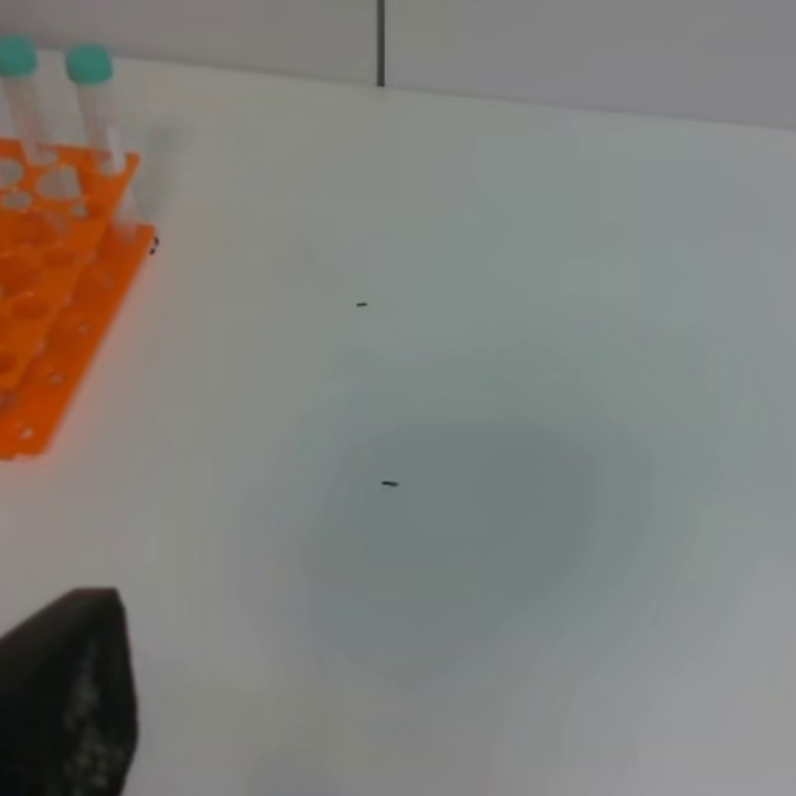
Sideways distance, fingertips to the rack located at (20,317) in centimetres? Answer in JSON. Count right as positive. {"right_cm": -21}
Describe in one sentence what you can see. An orange rack holding clear tubes with teal caps stands at the left of a mostly empty white surface with a few small black marks, and a dark, blurry part of the gripper shows at the lower left.
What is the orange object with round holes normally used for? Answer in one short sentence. It is normally used for holding tubes upright.
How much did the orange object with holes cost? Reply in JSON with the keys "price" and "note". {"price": null, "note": "The price can't be told from the photo."}
